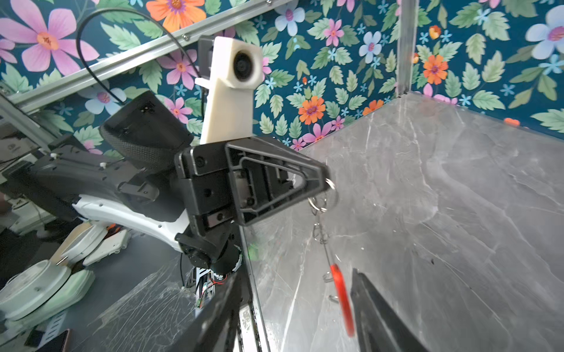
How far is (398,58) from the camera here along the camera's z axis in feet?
2.37

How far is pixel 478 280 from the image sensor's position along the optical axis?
30.7cm

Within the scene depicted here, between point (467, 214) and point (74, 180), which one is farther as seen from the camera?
point (467, 214)

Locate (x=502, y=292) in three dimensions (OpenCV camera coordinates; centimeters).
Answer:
(30.3, 16.9, 29.0)

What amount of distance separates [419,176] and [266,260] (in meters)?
0.40

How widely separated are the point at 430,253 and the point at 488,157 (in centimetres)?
27.7

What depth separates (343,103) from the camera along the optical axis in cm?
73.8

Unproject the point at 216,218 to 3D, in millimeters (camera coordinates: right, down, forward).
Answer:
(-63, 37, 158)

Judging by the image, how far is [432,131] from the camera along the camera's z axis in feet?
1.84

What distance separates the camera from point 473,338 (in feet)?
0.88

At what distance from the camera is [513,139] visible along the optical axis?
0.47 metres

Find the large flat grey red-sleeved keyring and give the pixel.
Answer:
(341,292)

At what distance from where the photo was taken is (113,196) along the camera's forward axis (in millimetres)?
252

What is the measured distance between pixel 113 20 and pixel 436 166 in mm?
777

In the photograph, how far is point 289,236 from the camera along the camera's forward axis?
457 millimetres

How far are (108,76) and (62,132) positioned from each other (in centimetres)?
18.7

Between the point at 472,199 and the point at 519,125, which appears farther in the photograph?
the point at 519,125

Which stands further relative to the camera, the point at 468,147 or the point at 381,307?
the point at 468,147
